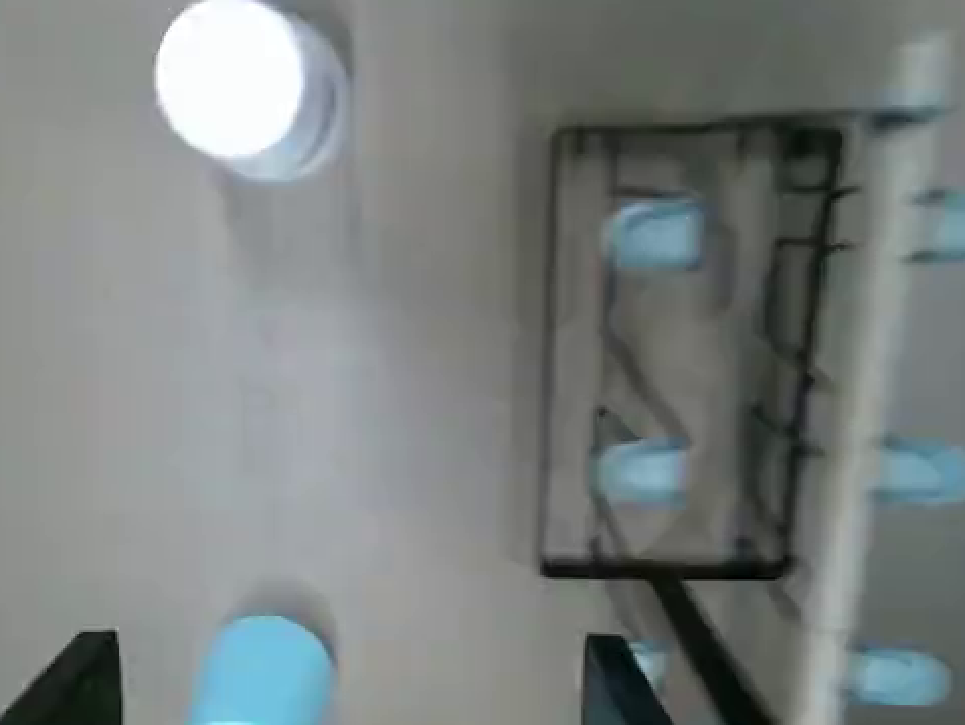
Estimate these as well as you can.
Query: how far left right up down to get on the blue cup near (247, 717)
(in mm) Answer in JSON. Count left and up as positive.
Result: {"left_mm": 65, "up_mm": -128}
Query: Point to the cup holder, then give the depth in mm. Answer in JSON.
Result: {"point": [737, 361], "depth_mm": 394}
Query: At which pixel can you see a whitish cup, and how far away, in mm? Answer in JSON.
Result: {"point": [243, 82], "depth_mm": 293}
